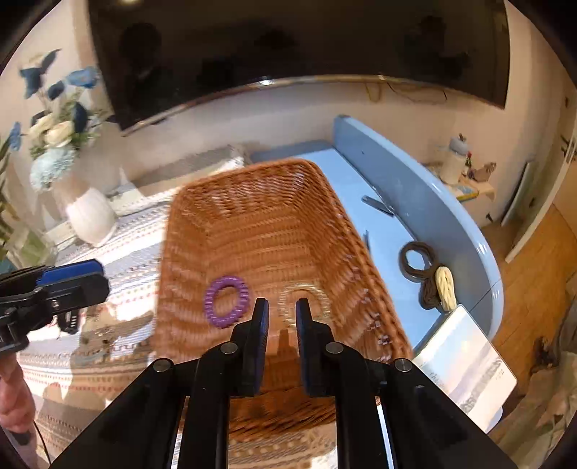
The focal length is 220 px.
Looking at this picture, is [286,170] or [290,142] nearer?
[286,170]

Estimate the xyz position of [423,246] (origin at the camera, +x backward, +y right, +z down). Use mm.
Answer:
(-237, 173, 0)

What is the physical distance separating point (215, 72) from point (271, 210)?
21.5 centimetres

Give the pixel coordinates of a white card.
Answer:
(465, 364)

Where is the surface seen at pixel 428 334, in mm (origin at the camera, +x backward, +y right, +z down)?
(-182, 150, 91)

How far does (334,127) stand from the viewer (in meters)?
0.40

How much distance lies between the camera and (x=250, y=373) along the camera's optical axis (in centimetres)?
6.6

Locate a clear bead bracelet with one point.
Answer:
(300,295)

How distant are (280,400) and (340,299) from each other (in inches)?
4.19

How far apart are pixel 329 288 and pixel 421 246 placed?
0.14 metres

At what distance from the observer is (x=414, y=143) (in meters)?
0.50

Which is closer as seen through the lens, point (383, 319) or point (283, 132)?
point (383, 319)

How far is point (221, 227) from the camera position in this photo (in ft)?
0.96

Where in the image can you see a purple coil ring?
[226,301]

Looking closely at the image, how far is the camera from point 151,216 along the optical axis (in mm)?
357

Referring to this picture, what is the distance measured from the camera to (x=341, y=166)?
1.240 ft

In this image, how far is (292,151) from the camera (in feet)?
1.41

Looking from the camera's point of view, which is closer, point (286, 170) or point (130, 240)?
point (286, 170)

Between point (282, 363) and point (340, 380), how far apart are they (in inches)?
5.38

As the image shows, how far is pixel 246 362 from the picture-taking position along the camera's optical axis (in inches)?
2.78

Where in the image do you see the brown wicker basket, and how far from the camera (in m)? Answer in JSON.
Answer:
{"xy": [252, 167], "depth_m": 0.281}
